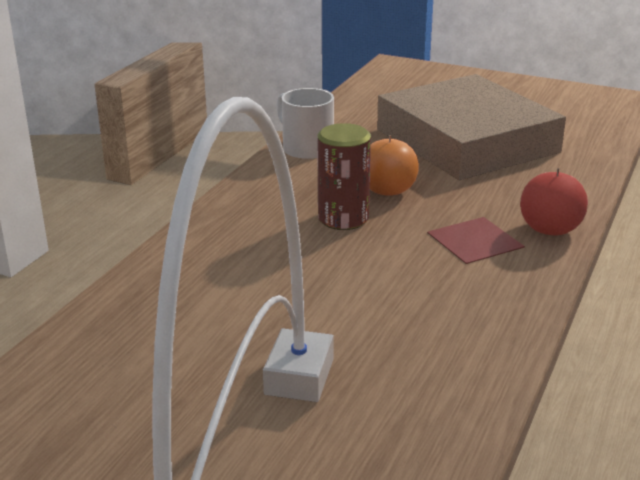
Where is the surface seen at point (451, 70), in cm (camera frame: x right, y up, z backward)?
(23.8, 30.7, -173.1)

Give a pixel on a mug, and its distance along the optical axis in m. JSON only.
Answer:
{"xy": [304, 119], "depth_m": 1.372}

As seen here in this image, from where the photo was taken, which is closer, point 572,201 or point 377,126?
point 572,201

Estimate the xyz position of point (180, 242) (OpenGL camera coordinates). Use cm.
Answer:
(-8.2, -0.1, -55.9)

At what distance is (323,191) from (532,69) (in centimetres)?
267.5

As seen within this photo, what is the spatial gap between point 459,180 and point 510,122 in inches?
4.72

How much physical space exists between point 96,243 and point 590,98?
1.822 meters

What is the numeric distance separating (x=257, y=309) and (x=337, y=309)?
0.088 metres

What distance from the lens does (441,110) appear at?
4.626 ft

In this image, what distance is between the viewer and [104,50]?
11.761 feet

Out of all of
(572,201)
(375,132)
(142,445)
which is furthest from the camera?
(375,132)

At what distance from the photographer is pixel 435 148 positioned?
1365mm

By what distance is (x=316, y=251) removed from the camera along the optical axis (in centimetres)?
116.6

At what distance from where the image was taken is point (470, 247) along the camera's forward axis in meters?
1.169

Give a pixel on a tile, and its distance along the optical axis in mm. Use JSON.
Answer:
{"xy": [475, 240], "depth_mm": 1184}

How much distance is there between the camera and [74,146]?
3.644 meters

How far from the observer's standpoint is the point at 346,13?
9.862ft

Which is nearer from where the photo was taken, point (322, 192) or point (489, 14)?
point (322, 192)

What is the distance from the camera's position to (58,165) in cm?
349.6
